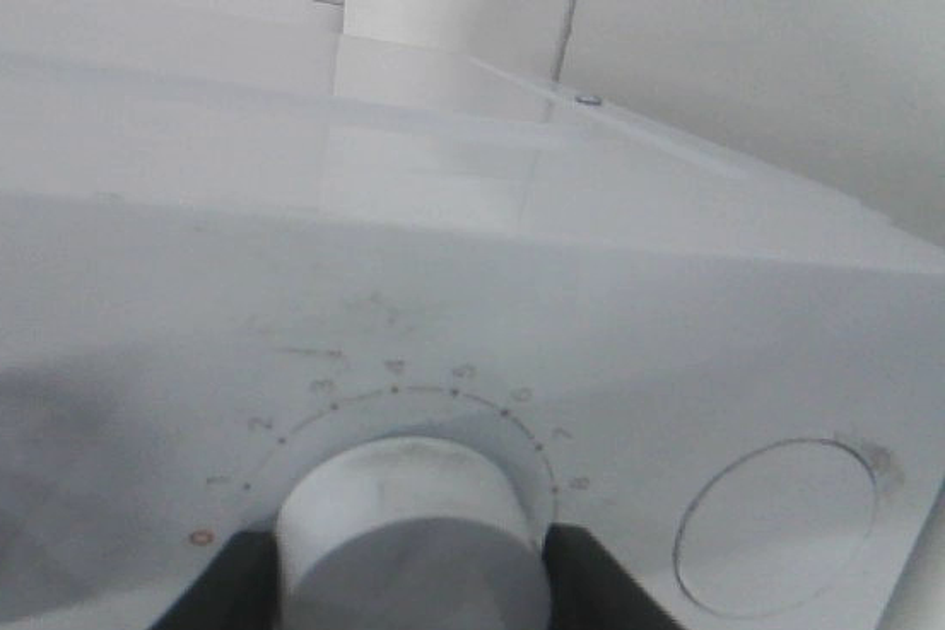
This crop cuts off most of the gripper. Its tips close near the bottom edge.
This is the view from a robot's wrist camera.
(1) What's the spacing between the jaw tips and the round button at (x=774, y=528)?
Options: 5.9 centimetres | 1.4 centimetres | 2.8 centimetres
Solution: 5.9 centimetres
